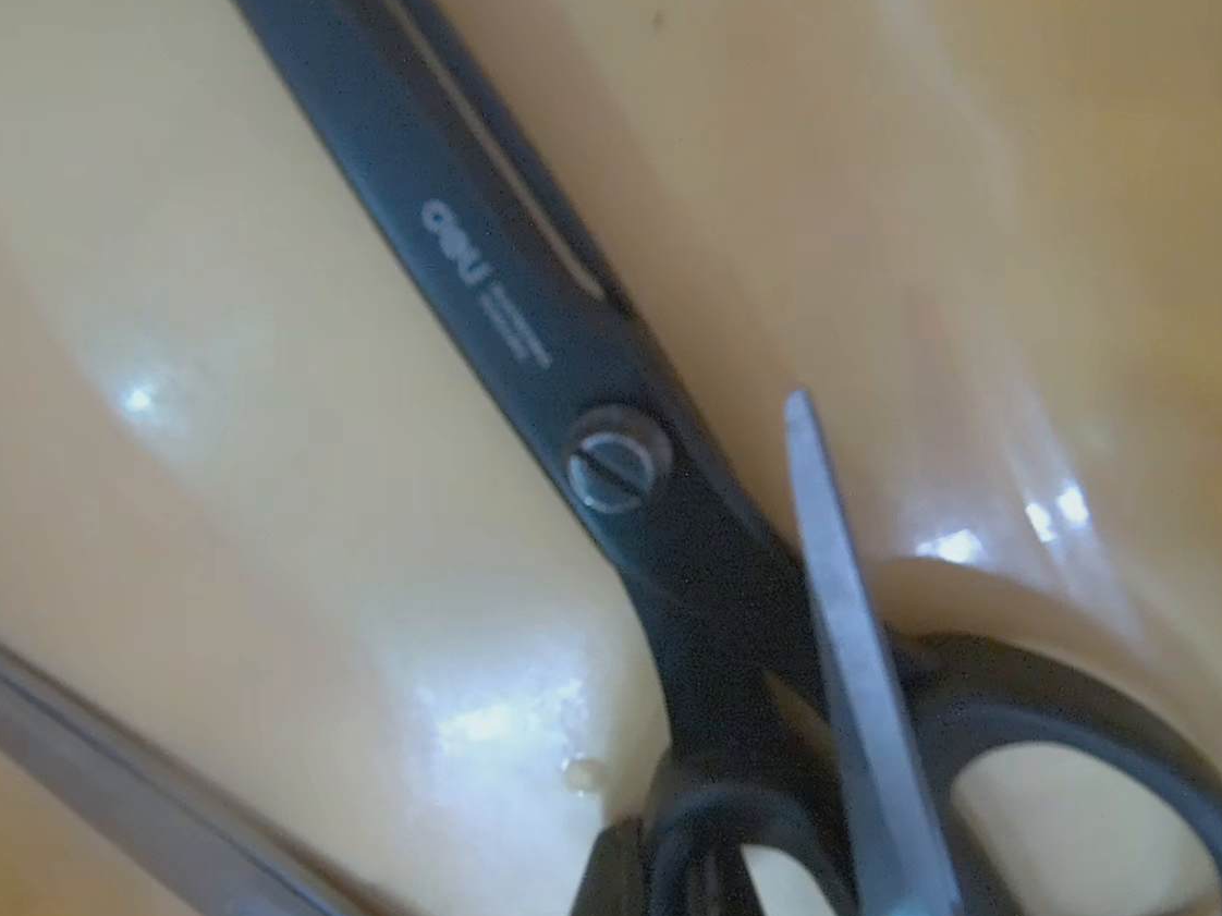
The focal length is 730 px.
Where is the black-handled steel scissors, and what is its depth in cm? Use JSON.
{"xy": [491, 243], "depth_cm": 6.6}
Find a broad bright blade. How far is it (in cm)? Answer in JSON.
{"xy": [136, 796], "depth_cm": 9.7}
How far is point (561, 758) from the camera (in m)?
0.092
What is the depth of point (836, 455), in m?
0.075
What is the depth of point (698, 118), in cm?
6.4
